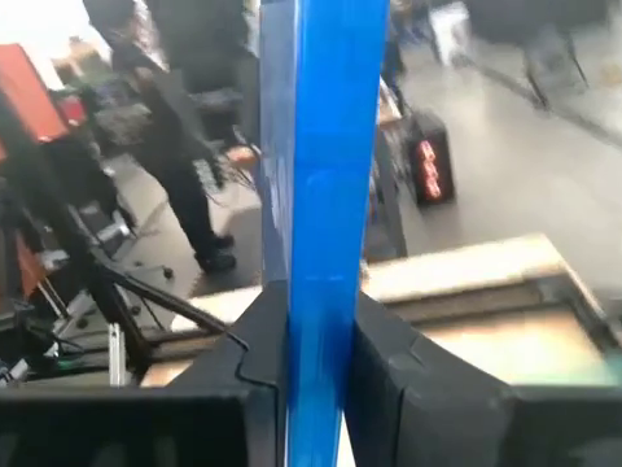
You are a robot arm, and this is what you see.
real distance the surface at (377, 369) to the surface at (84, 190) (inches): 106.9
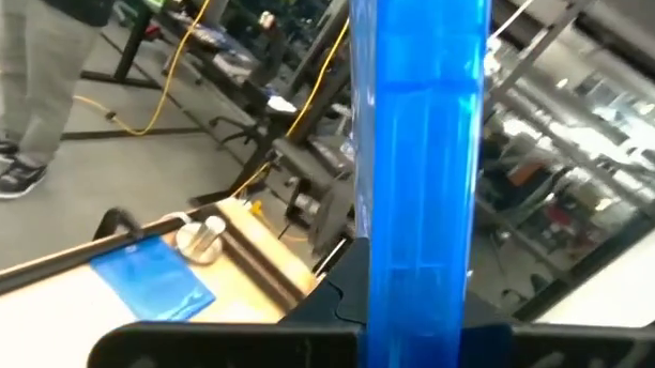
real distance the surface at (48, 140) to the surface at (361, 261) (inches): 77.2
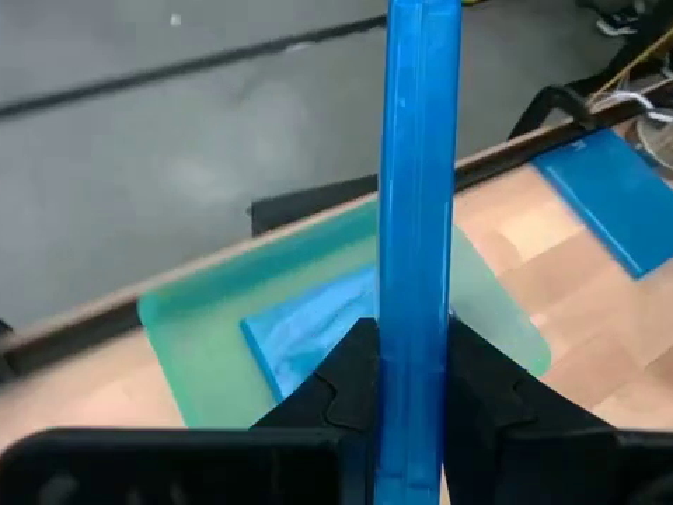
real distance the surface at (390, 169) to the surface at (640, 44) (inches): 99.3
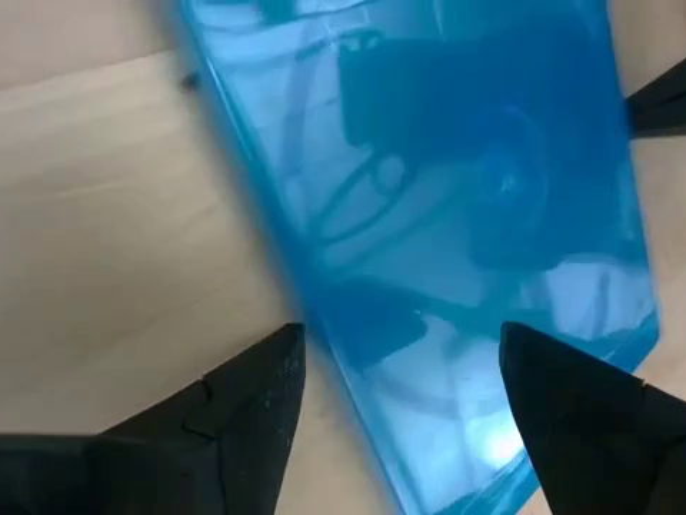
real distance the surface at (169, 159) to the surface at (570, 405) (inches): 3.2
